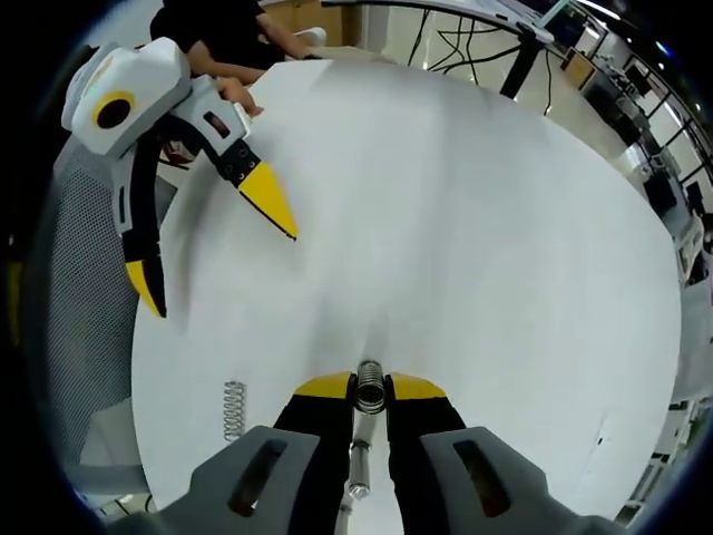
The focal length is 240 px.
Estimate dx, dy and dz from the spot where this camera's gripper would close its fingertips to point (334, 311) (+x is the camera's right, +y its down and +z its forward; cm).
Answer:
(-2.6, -3.4, 4.2)

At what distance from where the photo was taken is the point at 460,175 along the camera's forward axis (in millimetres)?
200

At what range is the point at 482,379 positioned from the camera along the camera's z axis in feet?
0.511

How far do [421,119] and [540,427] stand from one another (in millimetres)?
344

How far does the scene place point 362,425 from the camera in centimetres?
14.7

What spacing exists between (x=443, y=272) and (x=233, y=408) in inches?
7.94

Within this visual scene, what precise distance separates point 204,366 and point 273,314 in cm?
8.1

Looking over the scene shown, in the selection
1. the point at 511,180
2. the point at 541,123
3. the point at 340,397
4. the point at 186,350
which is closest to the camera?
the point at 340,397

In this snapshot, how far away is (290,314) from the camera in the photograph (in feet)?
0.545

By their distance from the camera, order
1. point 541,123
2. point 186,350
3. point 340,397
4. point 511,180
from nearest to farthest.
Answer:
1. point 340,397
2. point 186,350
3. point 511,180
4. point 541,123

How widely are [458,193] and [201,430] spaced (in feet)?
1.049

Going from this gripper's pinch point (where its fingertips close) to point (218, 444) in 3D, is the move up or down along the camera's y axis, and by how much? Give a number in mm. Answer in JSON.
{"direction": "down", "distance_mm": 87}

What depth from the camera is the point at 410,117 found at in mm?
219

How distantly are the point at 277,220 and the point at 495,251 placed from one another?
0.563 ft

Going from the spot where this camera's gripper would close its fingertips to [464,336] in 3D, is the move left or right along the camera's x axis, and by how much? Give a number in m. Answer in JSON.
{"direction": "right", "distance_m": 0.071}

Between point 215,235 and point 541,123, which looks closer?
point 215,235

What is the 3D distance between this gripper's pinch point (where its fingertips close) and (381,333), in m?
0.043

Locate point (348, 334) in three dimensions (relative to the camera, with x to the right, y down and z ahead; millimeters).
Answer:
(-12, 44, 163)

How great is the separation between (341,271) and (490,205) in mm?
150

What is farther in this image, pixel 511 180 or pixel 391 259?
pixel 511 180

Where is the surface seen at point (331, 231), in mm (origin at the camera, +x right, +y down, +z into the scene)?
(-27, -33, 183)

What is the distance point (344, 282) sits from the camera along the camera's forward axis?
0.567 feet

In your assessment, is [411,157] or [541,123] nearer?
[411,157]

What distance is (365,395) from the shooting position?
102mm

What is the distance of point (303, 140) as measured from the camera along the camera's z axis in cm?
20.7

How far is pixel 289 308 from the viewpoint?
0.167 metres

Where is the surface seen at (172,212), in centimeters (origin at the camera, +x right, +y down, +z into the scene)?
(-21.1, -6.6, 18.8)
